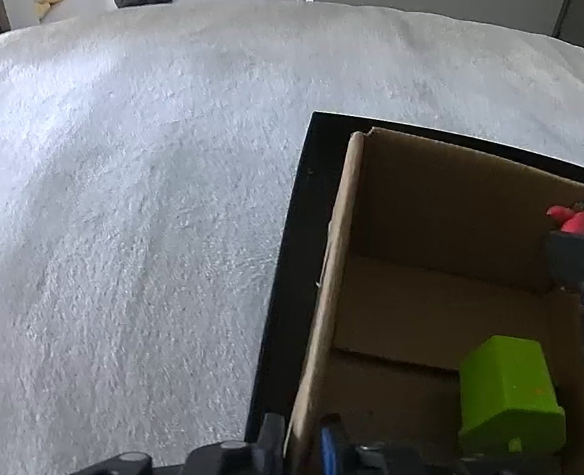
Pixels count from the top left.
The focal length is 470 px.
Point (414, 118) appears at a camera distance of 41.5 centimeters.
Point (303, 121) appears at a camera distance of 39.8 centimeters.
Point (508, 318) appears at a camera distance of 25.4 centimeters.
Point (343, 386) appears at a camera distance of 22.5 centimeters.
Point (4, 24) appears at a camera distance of 129.8 centimeters.
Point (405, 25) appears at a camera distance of 56.7 centimeters.
